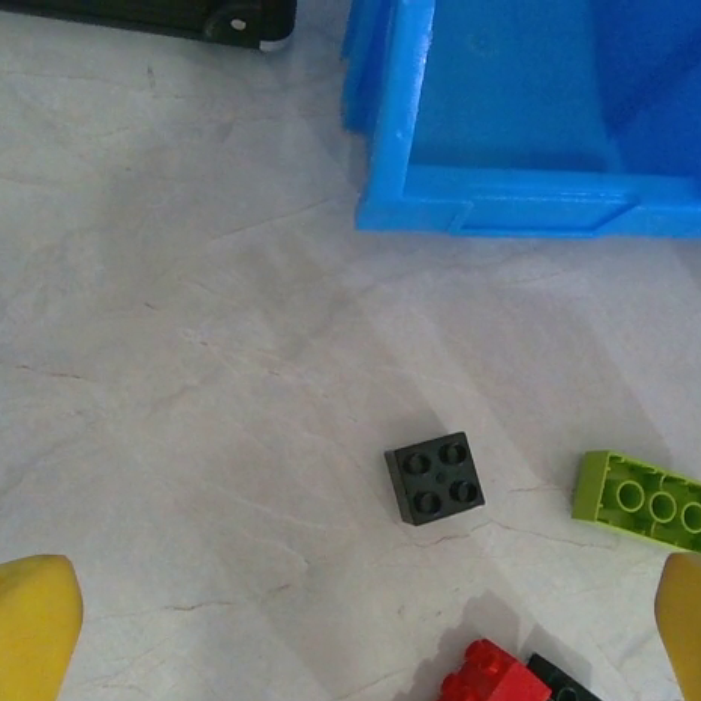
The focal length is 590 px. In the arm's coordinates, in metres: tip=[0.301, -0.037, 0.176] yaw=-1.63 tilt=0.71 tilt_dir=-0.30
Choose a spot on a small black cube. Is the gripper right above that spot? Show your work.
Small black cube: pixel (436, 483)
Going straight down, the gripper lands at: (288, 534)
Offset right in the image ≈ 0.058 m
Offset up in the image ≈ 0.019 m
Image right, in the arm's axes = (cos(yaw), sin(yaw)) = (cos(-1.63), sin(-1.63)) = (-0.059, -0.998)
Image up, in the arm's axes = (-sin(yaw), cos(yaw)) = (0.998, -0.059)
Move = offset right × image right + offset up × image up = 0.058 × (-0.059, -0.998) + 0.019 × (0.998, -0.059) = (0.016, -0.059) m
New position = tip + move = (0.301, -0.037) + (0.016, -0.059) = (0.317, -0.096) m
Length of the move = √(0.016² + (-0.059)²) = 0.061 m
Lined up (within 0.02 m)? 0.061 ≥ 0.02, so no
